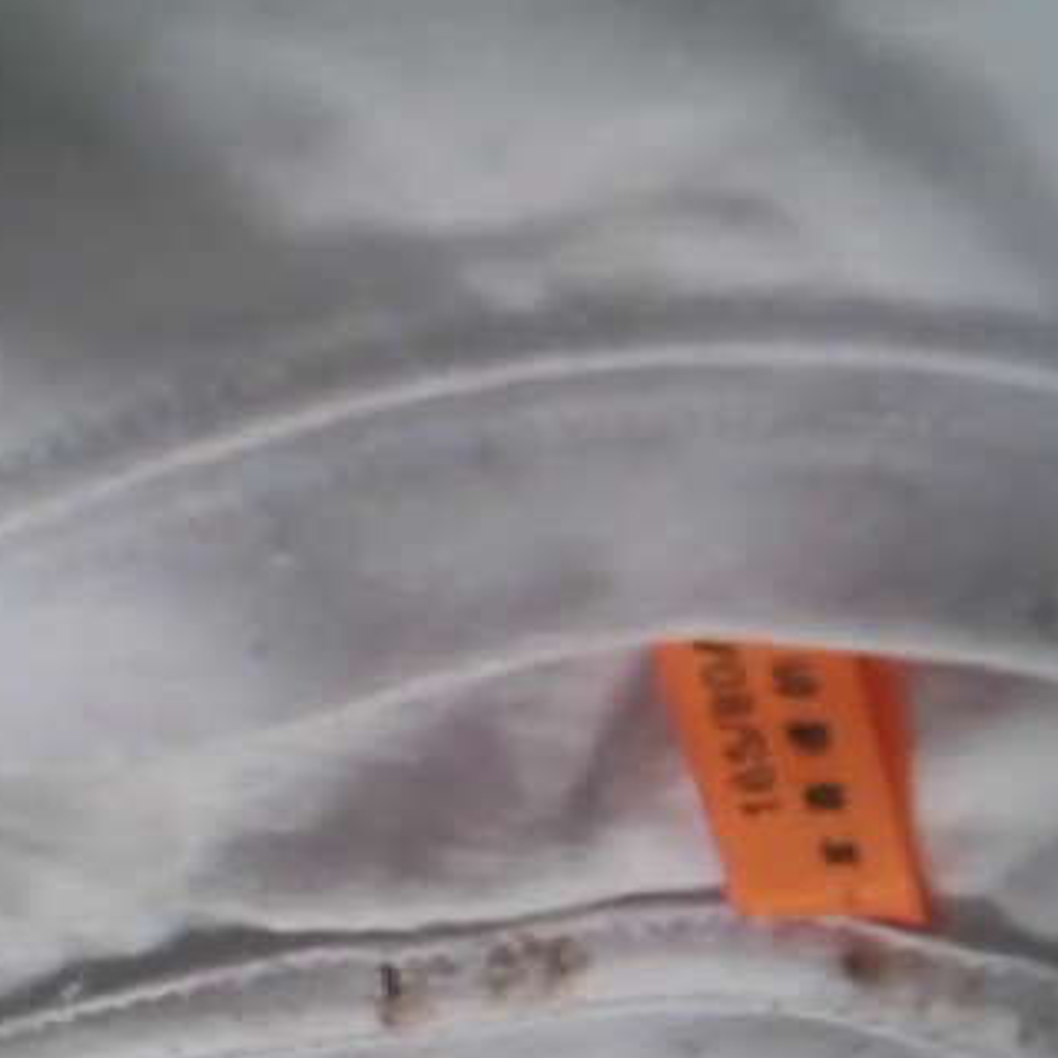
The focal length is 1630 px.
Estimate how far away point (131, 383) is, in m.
0.107
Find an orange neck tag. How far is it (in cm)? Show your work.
Position in the image: (794, 781)
Endpoints: (701, 796), (909, 771)
Size in pixels = √((909 - 701)² + (796 - 771)²) = 209 px
Physical size ≈ 1.5 cm
Depth = focal length · physical size / size in pixels = 1630 · 1.5 / 209 = 11.7 cm
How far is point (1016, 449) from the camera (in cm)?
10.9
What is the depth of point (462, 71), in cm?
9.8
